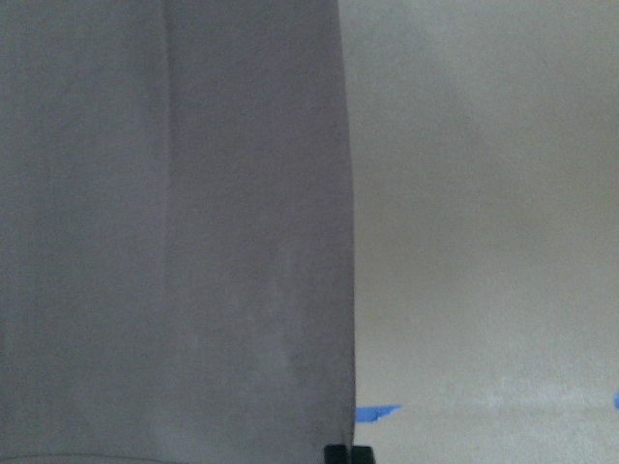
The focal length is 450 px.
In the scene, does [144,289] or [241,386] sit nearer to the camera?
[241,386]

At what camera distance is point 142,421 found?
25.8 centimetres

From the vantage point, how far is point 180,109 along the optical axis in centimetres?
26.7

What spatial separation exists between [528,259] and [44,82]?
311 millimetres

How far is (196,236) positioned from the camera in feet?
0.853

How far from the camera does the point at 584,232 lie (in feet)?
0.790

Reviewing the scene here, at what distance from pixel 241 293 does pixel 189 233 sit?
0.047m

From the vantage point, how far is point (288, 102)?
25.7 centimetres

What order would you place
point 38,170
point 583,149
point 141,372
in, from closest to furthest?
point 583,149, point 141,372, point 38,170

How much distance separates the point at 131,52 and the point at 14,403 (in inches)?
8.81

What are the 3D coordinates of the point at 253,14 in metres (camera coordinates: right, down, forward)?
(-0.033, -0.126, 0.261)

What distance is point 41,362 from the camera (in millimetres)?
268

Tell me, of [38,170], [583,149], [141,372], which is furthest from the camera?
[38,170]

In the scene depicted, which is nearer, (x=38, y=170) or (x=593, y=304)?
(x=593, y=304)

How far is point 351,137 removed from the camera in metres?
0.261

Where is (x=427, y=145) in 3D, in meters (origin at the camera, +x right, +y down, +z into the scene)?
(0.066, -0.048, 0.253)

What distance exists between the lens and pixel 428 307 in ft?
0.859

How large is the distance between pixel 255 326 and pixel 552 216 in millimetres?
173

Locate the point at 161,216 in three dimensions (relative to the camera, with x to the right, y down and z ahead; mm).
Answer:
(-89, -9, 265)

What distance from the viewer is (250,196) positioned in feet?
0.840

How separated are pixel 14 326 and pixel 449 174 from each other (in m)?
0.274

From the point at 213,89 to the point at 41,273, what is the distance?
0.153 metres

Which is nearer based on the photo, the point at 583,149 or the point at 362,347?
the point at 583,149
